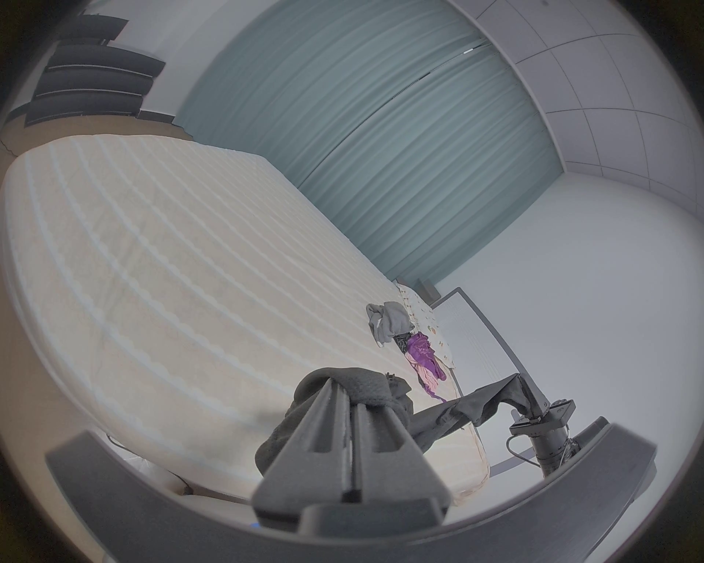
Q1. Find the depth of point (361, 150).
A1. About 1.4 m

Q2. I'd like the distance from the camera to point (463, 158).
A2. About 1.4 m

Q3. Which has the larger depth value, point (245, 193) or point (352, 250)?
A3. Point (352, 250)

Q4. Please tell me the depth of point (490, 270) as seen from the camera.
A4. About 1.5 m

